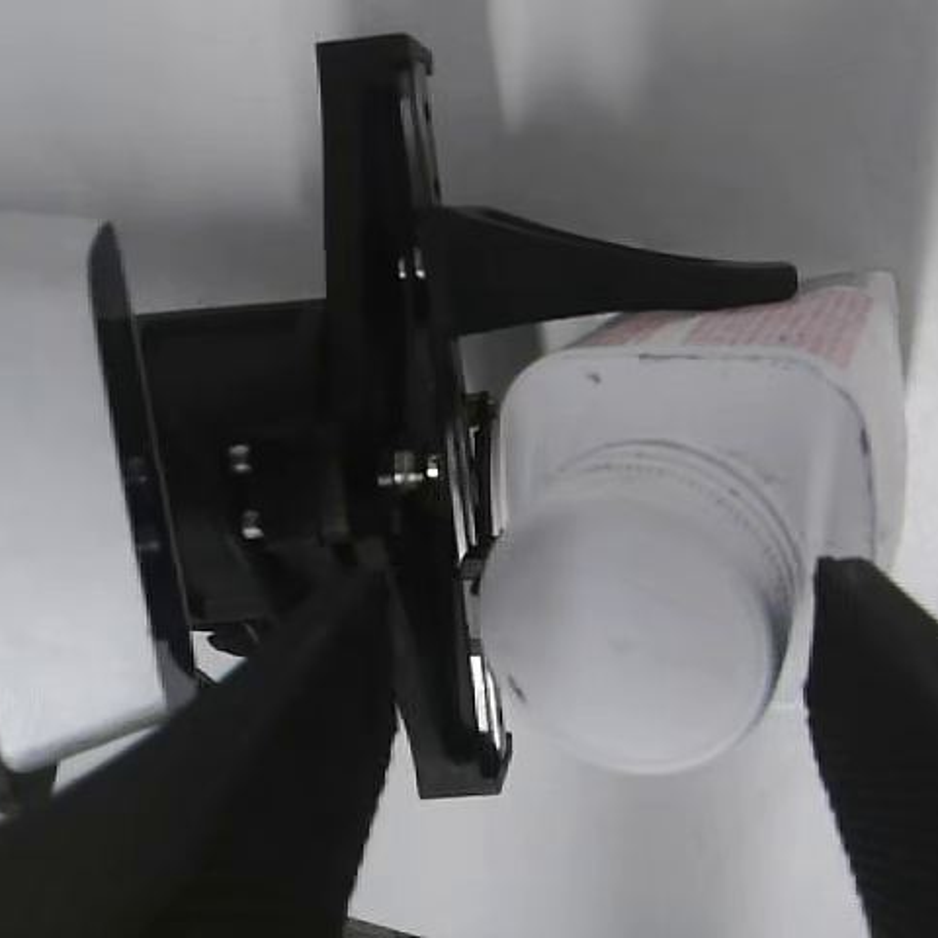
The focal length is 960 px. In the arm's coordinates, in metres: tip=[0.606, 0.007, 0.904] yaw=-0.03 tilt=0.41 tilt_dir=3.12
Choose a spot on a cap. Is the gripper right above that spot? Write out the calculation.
Cap: pixel (638, 638)
Where the gripper would land: (604, 632)
Error right in the image ≈ 0.004 m
Error up in the image ≈ 0.000 m
Image right, in the arm's axes = (cos(yaw), sin(yaw)) = (cos(-0.03), sin(-0.03)) = (1.000, -0.030)
Image up, in the arm's axes = (-sin(yaw), cos(yaw)) = (0.030, 1.000)
Move = error right * image right + error up * image up = 0.004 * (1.000, -0.030) + 0.000 * (0.030, 1.000) = (0.004, 0.000) m
Goal = tip + move = (0.606, 0.007) + (0.004, 0.000) = (0.610, 0.007) m
Length of the move = sqrt(0.004^2 + 0.000^2) = 0.004 m
Lined up (within 0.02 m)? 0.004 < 0.02, so yes
